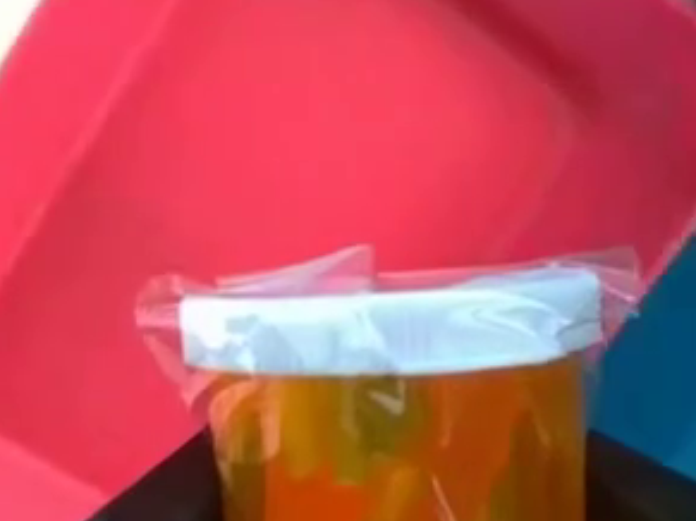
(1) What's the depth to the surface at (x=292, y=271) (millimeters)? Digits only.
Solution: 209
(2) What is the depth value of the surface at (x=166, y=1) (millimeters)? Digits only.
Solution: 195
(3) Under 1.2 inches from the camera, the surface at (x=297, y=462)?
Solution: No.
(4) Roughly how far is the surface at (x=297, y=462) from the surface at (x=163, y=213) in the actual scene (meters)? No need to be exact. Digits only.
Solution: 0.14
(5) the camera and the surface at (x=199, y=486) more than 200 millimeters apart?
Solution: No.
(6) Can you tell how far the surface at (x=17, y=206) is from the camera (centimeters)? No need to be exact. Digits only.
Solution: 20
